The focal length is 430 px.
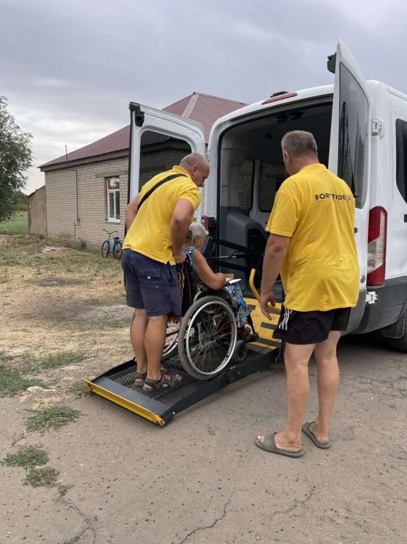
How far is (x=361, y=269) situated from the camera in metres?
3.41

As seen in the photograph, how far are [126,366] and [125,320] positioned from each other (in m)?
2.40

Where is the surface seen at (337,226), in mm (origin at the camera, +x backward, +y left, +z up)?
(-2574, -802, 273)

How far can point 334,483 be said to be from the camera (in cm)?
248

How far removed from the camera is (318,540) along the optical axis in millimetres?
2049

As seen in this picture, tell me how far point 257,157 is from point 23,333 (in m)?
3.81

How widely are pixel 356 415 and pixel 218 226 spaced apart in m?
2.59

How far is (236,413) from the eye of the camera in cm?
329

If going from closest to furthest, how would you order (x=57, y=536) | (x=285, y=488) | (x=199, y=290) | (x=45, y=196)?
(x=57, y=536), (x=285, y=488), (x=199, y=290), (x=45, y=196)

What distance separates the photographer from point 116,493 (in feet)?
7.77

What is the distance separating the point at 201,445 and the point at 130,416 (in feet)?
2.12

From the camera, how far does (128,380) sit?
3.55m

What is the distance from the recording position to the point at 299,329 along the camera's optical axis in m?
2.61

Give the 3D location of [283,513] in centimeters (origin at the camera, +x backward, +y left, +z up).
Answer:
(-222, -42, -125)

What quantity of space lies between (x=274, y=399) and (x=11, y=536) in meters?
2.13

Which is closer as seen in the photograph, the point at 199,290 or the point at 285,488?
the point at 285,488

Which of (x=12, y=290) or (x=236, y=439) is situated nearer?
(x=236, y=439)

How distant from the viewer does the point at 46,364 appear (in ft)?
14.0

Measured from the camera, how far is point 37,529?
82.4 inches

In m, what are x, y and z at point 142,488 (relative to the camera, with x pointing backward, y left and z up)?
(-2.41, 0.34, -1.21)

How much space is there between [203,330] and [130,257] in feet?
2.85

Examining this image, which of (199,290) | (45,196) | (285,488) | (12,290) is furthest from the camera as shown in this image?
(45,196)

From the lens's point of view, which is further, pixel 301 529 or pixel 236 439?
pixel 236 439
